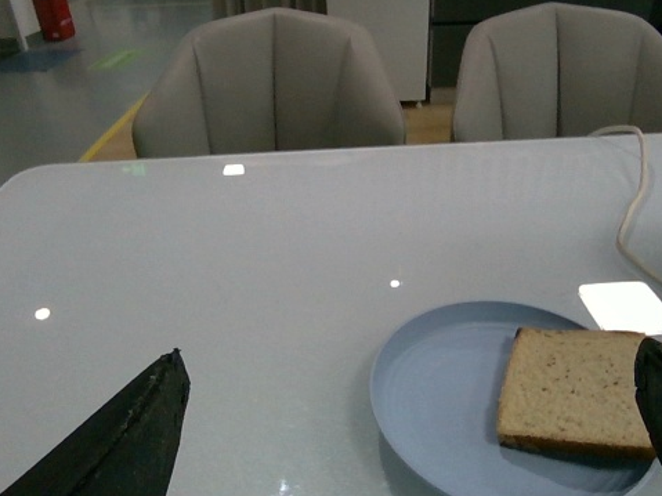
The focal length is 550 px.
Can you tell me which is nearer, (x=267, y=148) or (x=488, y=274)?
(x=488, y=274)

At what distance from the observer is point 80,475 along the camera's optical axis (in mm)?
70

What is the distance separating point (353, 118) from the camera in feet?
3.225

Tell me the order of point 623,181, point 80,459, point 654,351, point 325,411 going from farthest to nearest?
point 623,181
point 325,411
point 654,351
point 80,459

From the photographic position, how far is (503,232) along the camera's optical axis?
0.622 meters

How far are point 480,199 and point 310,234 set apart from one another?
0.734 feet

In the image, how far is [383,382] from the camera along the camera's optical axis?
0.434m

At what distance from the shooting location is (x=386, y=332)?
0.489 metres

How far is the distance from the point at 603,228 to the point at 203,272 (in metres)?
0.448

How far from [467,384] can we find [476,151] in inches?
19.03

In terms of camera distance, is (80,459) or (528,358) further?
(528,358)

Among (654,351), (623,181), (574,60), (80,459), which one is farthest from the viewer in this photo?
(574,60)

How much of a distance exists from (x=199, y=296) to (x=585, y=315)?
14.37 inches

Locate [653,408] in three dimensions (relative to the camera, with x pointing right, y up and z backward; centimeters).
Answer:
(5.5, -2.7, -9.3)

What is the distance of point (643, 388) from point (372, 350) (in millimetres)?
380

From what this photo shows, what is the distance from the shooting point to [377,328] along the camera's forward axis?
495mm

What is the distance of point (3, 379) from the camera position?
1.552 feet

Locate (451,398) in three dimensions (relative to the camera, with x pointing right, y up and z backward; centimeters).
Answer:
(9.1, -11.4, -41.9)

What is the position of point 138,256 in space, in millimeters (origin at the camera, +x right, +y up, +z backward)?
(-215, -9, -624)

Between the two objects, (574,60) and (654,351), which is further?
(574,60)

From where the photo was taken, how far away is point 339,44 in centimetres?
99.6

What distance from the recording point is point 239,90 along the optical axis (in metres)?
1.038

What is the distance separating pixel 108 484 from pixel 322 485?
31.7 cm
